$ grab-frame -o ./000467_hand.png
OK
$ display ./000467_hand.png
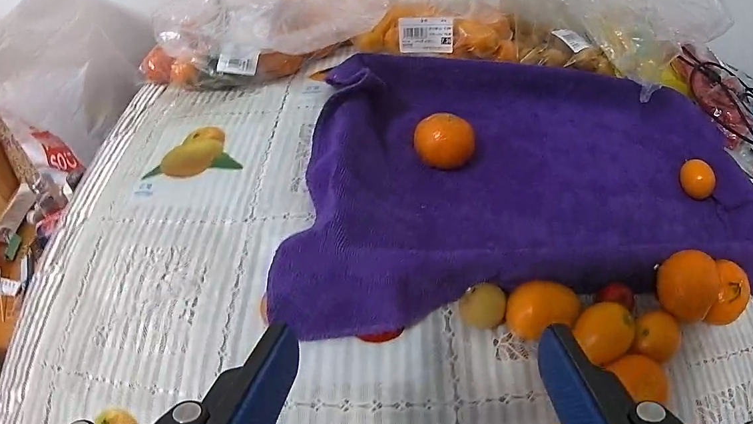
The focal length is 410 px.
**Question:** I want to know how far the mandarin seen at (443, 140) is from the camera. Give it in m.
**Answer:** 0.271 meters

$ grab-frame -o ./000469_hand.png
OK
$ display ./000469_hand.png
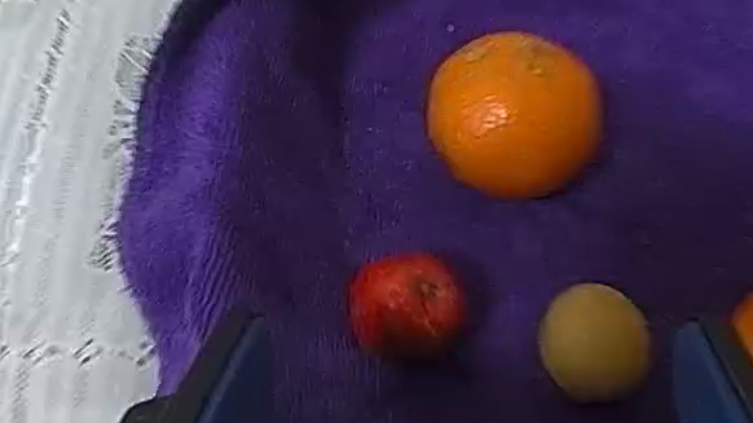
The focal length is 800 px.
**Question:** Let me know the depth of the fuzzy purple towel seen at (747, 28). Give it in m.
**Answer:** 0.254 meters

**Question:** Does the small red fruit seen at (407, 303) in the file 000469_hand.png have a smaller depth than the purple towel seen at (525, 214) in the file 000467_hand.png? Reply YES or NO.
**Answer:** YES

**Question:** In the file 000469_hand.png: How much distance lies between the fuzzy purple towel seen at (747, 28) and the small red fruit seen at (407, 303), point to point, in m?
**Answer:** 0.156 meters

